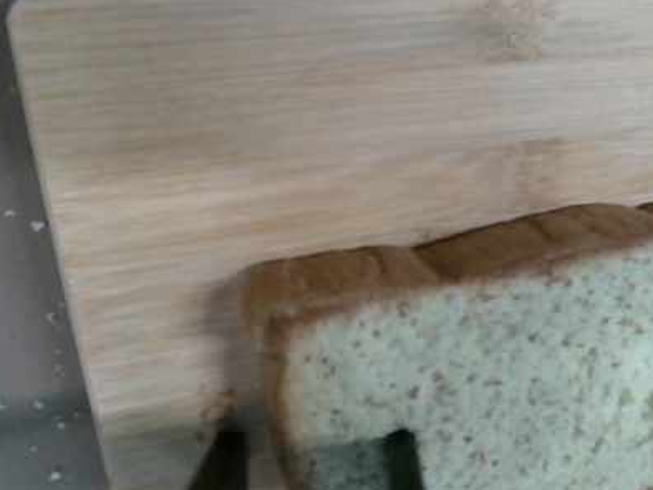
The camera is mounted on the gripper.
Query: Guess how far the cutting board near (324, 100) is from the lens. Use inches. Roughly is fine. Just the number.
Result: 5
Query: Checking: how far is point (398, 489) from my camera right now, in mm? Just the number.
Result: 132
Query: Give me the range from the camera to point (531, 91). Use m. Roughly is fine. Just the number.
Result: 0.15
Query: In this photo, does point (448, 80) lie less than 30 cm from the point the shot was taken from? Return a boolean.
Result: true
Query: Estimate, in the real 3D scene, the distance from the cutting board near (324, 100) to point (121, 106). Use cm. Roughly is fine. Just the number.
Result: 4
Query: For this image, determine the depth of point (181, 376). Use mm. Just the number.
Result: 148
